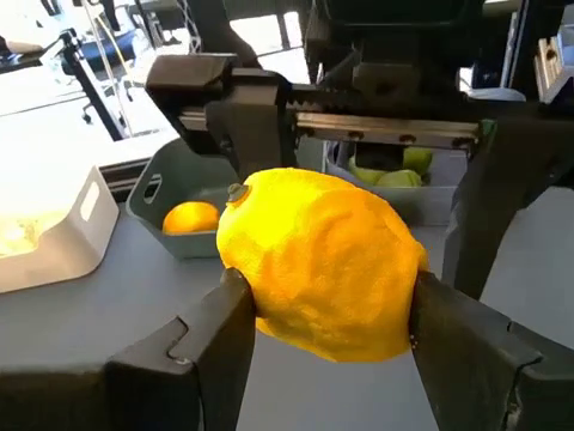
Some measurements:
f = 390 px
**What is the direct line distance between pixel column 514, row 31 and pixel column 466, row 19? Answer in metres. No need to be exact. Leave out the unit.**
0.39

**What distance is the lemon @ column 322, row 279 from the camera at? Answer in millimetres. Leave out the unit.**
85

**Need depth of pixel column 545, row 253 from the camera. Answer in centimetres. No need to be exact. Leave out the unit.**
34

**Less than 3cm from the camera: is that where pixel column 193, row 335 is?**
No.

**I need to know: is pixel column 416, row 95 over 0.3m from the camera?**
No.

